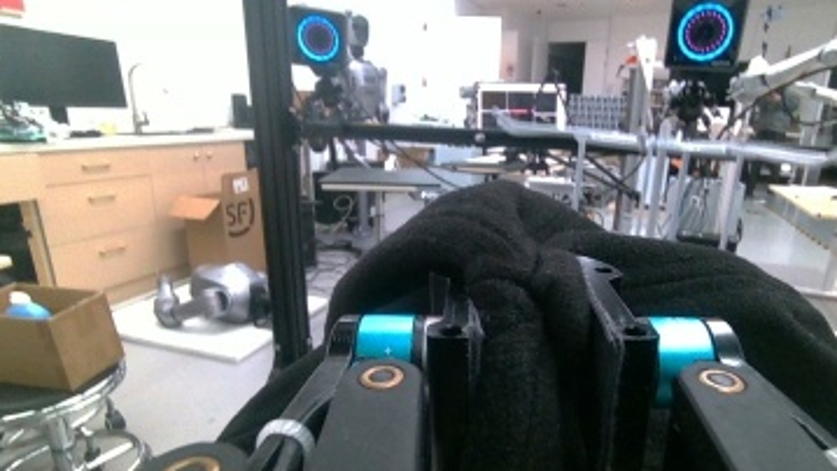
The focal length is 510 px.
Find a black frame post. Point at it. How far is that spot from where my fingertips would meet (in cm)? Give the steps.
Where the fingertips would meet: at (519, 303), depth: about 11.2 cm
Black frame post: at (276, 171), depth: about 130.7 cm
Ahead = object depth - fingertip depth = 130.7 - 11.2 = 119.5 cm
Right of the fingertips: about -51.5 cm
Down from the fingertips: about -27.2 cm
Straight-line distance = sqrt(ahead^2 + right^2 + down^2) = sqrt(119.5^2 + (-51.5)^2 + (-27.2)^2) = 132.9 cm
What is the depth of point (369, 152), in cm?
318.5
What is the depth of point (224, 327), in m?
2.274
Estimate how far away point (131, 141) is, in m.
2.531
